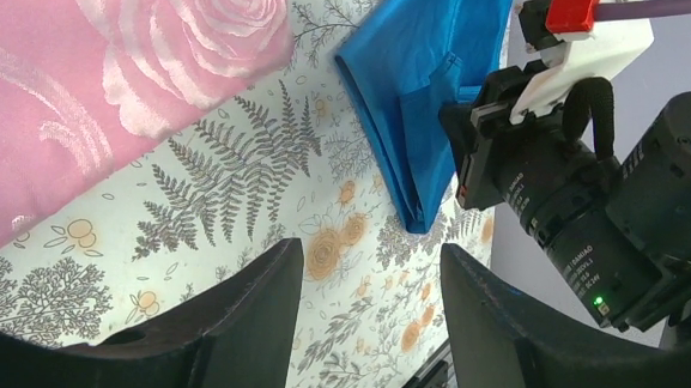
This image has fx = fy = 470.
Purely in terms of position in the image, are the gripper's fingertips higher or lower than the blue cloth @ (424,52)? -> Lower.
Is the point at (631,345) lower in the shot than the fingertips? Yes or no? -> Yes.
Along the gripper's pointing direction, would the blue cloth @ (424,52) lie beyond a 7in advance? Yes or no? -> Yes.
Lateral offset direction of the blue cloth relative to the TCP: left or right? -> right
